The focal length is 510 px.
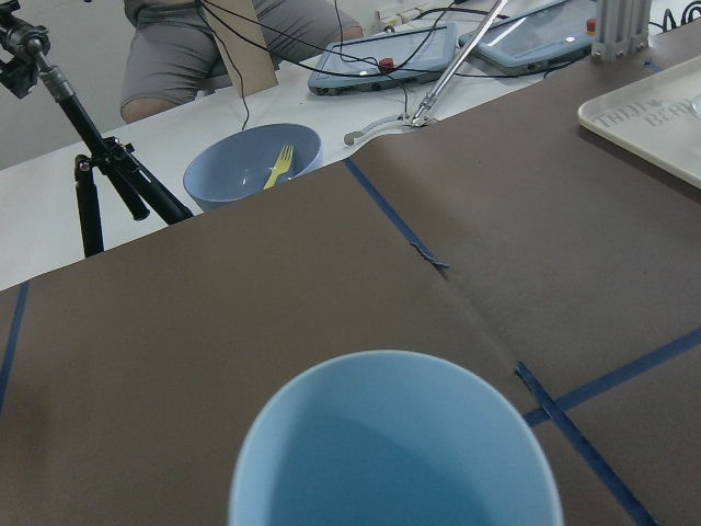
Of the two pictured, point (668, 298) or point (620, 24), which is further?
point (620, 24)

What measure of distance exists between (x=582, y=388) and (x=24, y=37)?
598 mm

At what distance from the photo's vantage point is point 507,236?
18.30 inches

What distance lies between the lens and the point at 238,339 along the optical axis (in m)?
0.441

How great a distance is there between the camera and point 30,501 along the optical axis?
36.6 cm

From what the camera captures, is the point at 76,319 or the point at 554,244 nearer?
the point at 554,244

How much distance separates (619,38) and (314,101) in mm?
560

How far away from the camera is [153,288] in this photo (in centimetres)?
51.8

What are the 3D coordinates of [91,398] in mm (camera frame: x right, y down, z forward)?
(-218, 111, 427)

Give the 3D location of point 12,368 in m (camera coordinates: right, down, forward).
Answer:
(-0.316, 0.096, 0.474)

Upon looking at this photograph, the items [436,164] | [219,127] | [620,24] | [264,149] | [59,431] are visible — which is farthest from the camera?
[219,127]

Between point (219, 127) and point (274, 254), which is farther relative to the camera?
point (219, 127)

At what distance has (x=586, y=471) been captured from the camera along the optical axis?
0.301 metres

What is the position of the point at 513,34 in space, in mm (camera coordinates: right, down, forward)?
(317, -452, 995)

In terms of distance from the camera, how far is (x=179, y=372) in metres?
0.428

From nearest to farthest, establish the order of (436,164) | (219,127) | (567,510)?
(567,510) → (436,164) → (219,127)

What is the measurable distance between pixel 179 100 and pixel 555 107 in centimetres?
93.7

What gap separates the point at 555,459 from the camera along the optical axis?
310mm

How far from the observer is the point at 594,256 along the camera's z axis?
1.393 feet

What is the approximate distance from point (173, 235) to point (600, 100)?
512 millimetres

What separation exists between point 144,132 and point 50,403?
80.1 cm

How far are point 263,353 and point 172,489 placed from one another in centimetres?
12.0

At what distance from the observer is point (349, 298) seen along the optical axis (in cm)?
45.0
